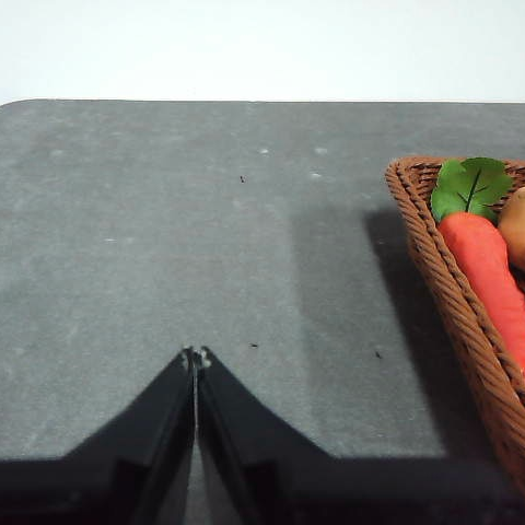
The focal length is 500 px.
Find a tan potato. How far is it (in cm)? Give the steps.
Location: (518, 216)
Opposite edges: (517, 190), (517, 267)
Size in the image = 267 - 190 = 77 px
True size ~ 5.3 cm
Depth = focal length * true size / size in the image = 500 * 5.3 / 77 = 34.4 cm
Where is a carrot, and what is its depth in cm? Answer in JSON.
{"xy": [475, 241], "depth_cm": 31.3}
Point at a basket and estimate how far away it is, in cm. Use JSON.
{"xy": [506, 401], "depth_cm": 19.0}
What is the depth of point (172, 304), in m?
0.332
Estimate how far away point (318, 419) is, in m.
0.255
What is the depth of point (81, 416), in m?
0.257
